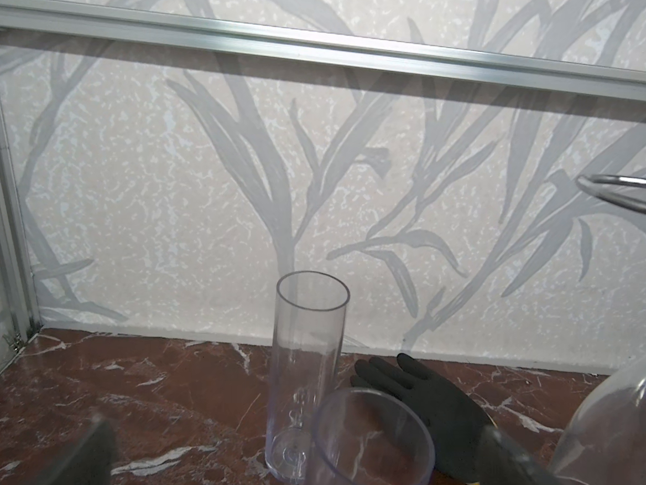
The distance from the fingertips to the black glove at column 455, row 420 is 40 centimetres.
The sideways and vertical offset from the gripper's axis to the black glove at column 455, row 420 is 19 centimetres to the right and 28 centimetres down.
